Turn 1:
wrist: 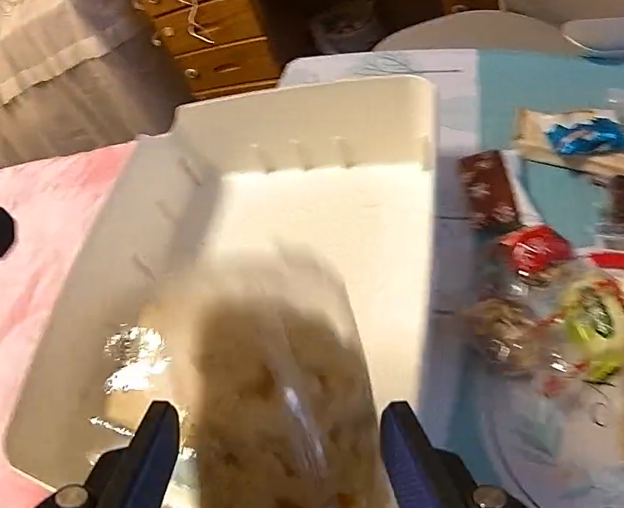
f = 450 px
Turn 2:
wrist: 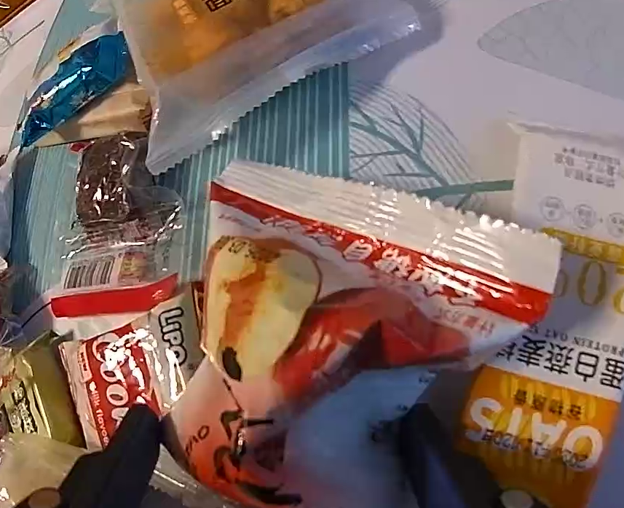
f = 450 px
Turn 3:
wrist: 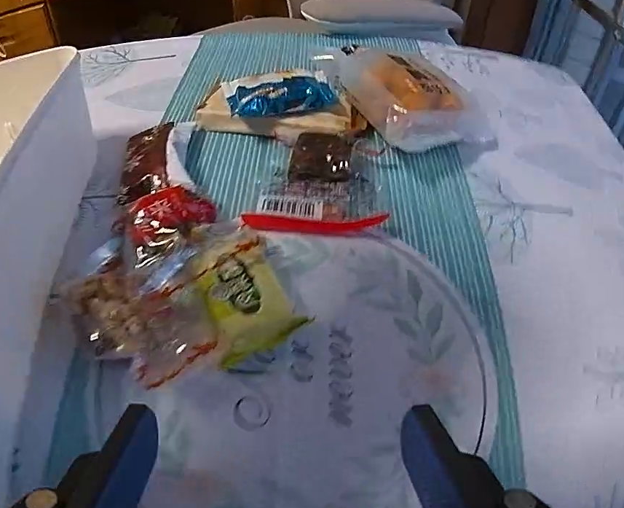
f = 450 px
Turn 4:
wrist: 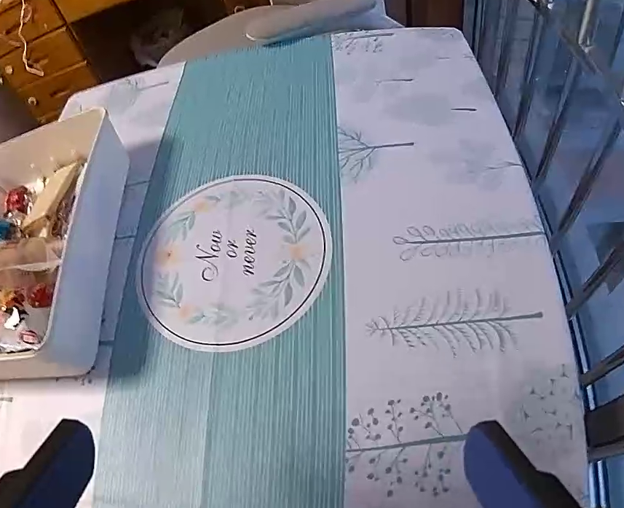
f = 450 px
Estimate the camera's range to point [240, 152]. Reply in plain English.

Point [240, 152] sits about 521 mm away.

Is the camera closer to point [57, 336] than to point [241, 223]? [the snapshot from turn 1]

yes

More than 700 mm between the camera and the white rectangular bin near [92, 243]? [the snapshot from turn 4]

no

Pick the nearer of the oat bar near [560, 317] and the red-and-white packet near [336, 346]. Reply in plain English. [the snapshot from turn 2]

It's the red-and-white packet.

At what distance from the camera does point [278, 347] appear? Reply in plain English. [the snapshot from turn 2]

84 mm from the camera.

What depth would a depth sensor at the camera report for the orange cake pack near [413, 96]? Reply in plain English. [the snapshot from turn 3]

286 mm, roughly.

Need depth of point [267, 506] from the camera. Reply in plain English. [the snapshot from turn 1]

Roughly 97 mm from the viewpoint.

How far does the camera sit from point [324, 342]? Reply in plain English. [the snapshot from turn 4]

I'd estimate 386 mm.

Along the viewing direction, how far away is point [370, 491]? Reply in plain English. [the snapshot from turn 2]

I'd say 88 mm.

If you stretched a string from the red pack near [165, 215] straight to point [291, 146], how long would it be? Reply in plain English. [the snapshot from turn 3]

I'd say 125 mm.

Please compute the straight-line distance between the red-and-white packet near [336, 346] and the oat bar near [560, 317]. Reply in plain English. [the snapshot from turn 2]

63 mm or so.

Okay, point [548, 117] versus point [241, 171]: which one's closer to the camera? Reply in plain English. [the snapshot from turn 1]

Point [548, 117] is closest.

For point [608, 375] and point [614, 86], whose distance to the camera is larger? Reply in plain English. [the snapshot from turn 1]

That's point [614, 86].

